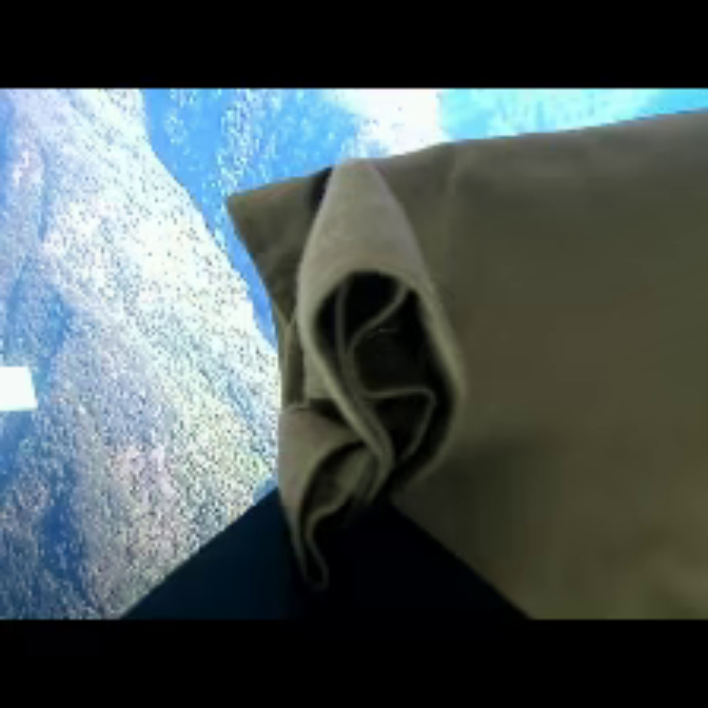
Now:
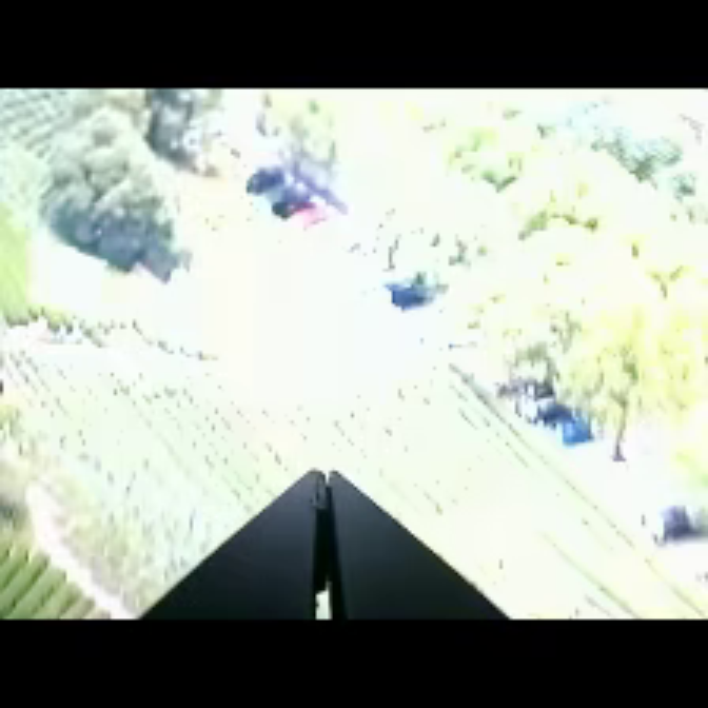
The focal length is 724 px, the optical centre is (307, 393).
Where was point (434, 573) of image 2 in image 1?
on the gripper
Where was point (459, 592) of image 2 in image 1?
on the gripper
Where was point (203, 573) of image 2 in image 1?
on the gripper
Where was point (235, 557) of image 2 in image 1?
on the gripper
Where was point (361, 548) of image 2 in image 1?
on the gripper
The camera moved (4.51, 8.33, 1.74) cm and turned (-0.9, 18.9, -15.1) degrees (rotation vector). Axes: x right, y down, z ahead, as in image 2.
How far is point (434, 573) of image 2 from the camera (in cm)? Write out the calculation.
In image 1: it moves with the camera, so can't triangulate
Estimated depth: about 11.2 cm
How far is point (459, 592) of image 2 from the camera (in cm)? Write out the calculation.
In image 1: it moves with the camera, so can't triangulate
Estimated depth: about 10.7 cm
